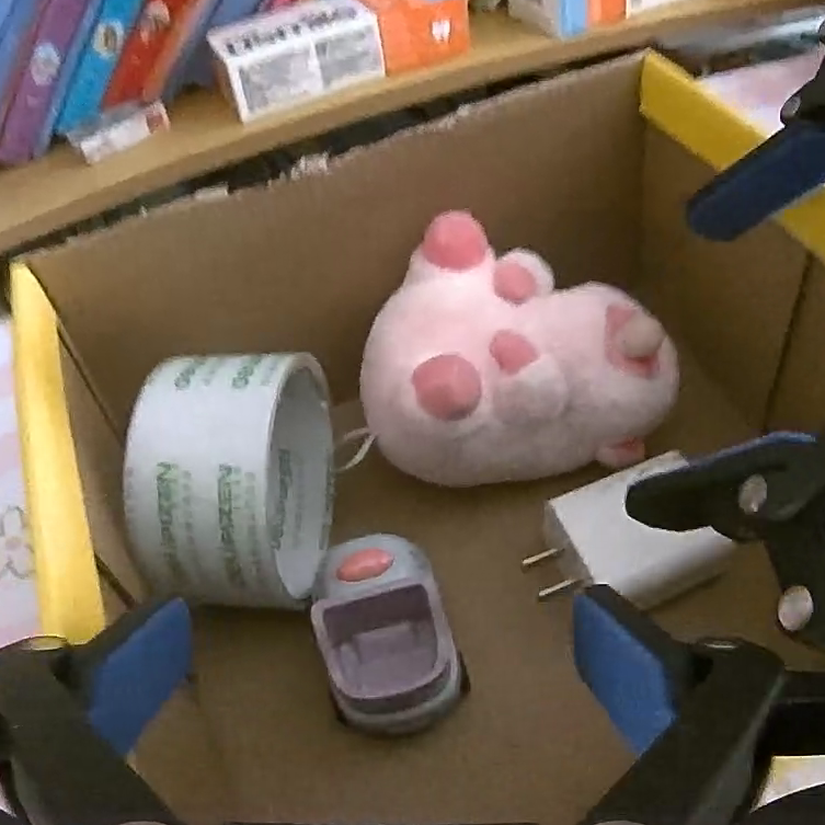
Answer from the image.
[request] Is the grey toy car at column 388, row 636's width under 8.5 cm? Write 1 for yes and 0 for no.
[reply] 1
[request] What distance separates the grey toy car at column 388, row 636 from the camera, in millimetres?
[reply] Roughly 229 mm
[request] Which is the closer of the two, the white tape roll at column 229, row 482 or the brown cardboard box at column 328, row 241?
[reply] The white tape roll
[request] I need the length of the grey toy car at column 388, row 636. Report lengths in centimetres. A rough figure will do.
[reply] Roughly 6 cm
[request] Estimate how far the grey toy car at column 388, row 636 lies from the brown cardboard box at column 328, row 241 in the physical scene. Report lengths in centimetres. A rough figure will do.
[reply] Roughly 13 cm
